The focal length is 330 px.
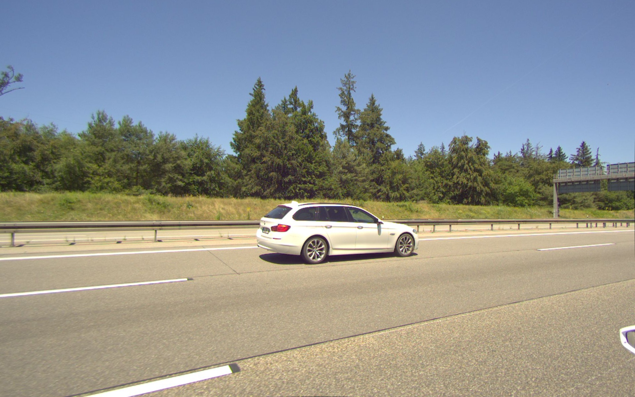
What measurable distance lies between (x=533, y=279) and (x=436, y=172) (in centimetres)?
7507

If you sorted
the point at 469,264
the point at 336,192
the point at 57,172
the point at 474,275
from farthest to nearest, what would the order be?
the point at 336,192 > the point at 57,172 > the point at 469,264 > the point at 474,275

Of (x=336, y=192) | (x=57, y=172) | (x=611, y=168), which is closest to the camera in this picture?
(x=57, y=172)

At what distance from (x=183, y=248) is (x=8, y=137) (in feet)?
162

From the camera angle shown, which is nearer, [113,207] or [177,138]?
[113,207]

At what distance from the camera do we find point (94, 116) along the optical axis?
152ft

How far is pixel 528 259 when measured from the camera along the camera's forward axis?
29.6 feet

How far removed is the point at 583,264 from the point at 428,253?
3787 millimetres

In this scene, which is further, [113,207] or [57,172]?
[57,172]

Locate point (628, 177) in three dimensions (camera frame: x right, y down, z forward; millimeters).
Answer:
(52493, -3899, 55313)

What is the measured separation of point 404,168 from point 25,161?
62412mm

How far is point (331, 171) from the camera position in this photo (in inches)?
2539

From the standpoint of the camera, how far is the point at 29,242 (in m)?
10.4

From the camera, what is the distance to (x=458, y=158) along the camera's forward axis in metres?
76.4

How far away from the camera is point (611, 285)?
20.5ft

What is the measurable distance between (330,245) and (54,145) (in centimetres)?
4729

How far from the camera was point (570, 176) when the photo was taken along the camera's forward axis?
6172cm

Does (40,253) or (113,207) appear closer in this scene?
(40,253)

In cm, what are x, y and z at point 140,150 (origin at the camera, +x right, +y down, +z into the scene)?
(-2630, -718, 4769)

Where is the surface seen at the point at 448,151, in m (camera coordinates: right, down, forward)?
(31.43, -11.67, 79.48)

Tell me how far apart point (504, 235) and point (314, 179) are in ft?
129

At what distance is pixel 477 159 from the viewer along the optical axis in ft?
249

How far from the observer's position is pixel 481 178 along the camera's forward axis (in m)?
74.5
